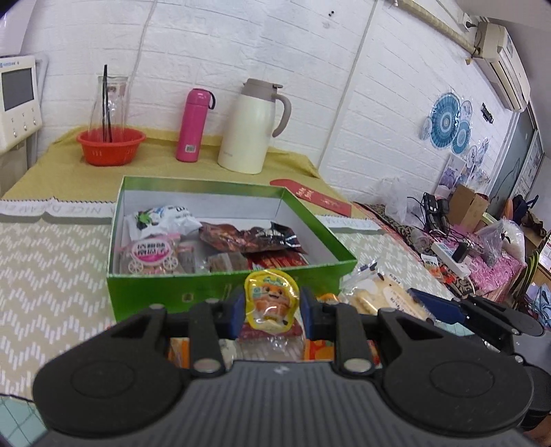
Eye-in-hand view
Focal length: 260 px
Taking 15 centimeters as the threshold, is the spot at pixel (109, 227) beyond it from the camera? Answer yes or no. Yes.
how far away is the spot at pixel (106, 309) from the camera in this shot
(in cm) 20.8 centimeters.
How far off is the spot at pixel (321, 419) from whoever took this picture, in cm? 4.2 centimeters.
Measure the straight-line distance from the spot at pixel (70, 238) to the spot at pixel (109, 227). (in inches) 2.6 inches.
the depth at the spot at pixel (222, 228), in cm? 37.0 centimeters.
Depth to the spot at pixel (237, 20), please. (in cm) 53.0 centimeters.
